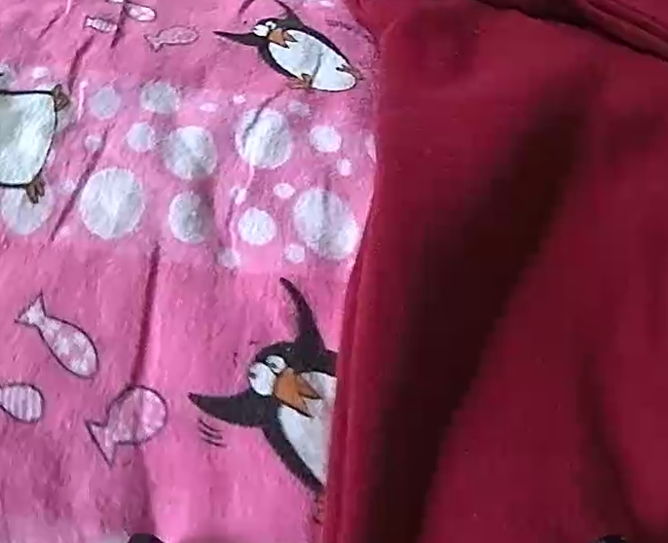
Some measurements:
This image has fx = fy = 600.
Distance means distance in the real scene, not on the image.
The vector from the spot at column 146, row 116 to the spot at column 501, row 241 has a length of 116mm.
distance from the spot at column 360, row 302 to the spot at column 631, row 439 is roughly 88mm
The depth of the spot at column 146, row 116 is 180mm.
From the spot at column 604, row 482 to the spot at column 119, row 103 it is 183mm.
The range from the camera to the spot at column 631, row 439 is 150mm.
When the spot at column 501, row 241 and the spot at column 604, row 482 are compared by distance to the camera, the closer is the spot at column 604, row 482.
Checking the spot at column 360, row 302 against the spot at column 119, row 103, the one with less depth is the spot at column 360, row 302.
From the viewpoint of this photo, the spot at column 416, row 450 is 133mm away.
